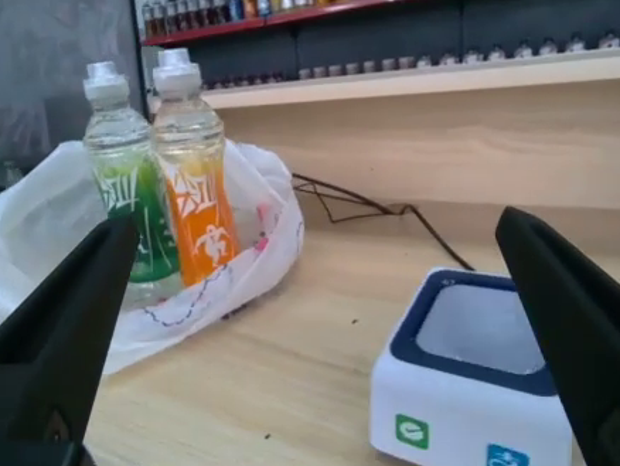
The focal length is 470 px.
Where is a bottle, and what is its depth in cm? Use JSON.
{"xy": [190, 135], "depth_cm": 39.7}
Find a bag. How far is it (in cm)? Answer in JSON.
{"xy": [29, 227], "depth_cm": 46.8}
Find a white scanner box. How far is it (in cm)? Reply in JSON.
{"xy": [469, 419], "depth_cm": 22.4}
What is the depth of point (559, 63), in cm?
42.8
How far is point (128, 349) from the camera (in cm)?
37.4
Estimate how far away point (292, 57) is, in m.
2.21
